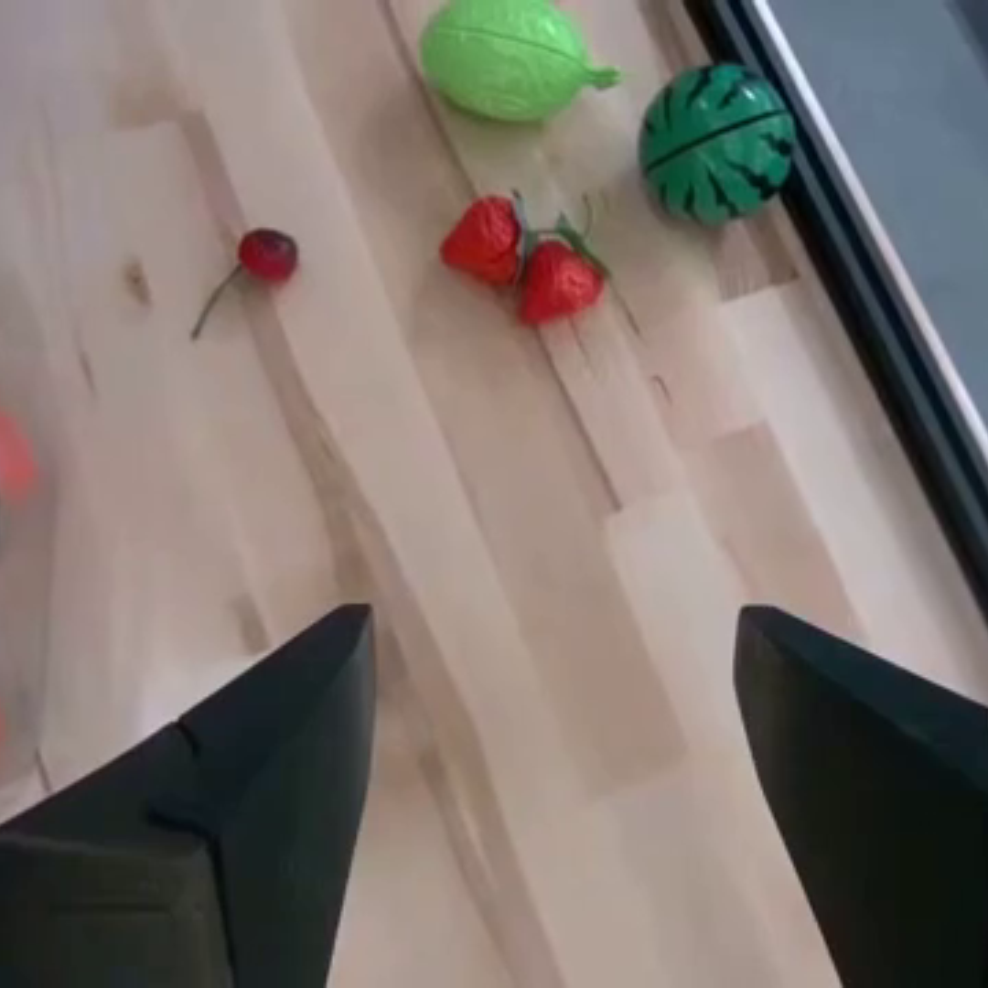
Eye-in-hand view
Operator: Is the width of the dark green melon at pixel (712, 144) over 10 centimetres? Answer yes or no.
Robot: no
Operator: If the dark green melon at pixel (712, 144) were picked up and set down at the light green fruit at pixel (511, 56), which way would it have moved across the image: left or right?
Robot: left
Operator: Please say whether the cherry at pixel (262, 259) appears left or right of the dark green melon at pixel (712, 144) in the photo.
Robot: left
Operator: vertically in the picture, does the light green fruit at pixel (511, 56) go down or up to reach the cherry at pixel (262, 259)?
Robot: down
